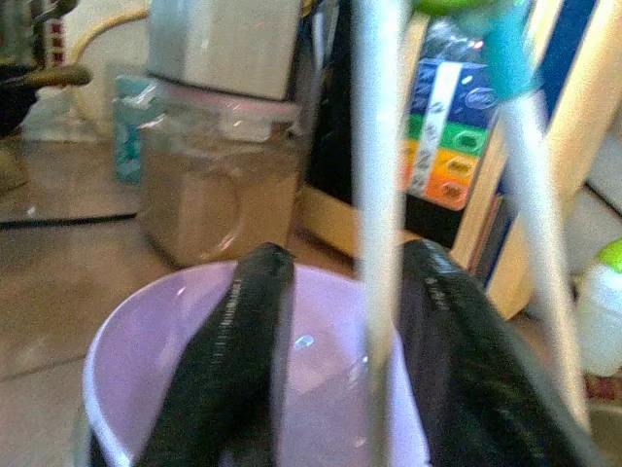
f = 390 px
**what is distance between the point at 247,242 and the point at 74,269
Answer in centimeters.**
The 3D distance between the point at 247,242 and the point at 74,269 comes to 13.5 cm.

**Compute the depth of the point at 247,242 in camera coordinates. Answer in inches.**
Relative to the camera, the point at 247,242 sits at a depth of 13.0 in.

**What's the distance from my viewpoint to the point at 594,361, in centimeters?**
The camera sees the point at 594,361 at a depth of 29.5 cm.

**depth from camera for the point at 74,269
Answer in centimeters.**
The point at 74,269 is at a depth of 29.8 cm.

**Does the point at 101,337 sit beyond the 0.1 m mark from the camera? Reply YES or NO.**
YES

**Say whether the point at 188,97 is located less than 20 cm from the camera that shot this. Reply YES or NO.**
NO

